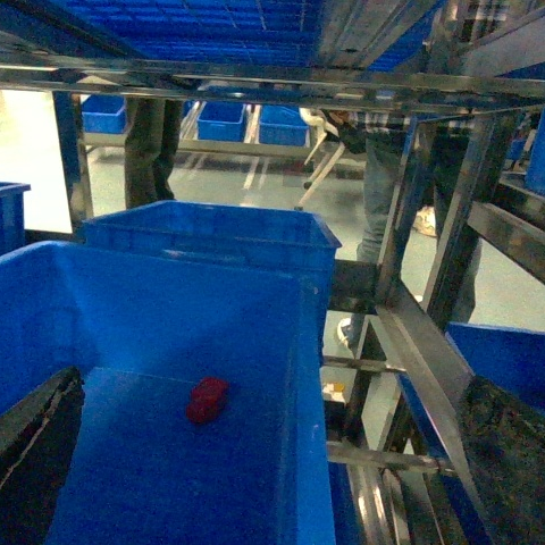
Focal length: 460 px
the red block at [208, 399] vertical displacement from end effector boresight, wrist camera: down by 28.7 cm
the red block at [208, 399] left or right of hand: left
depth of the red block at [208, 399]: 49.5 cm
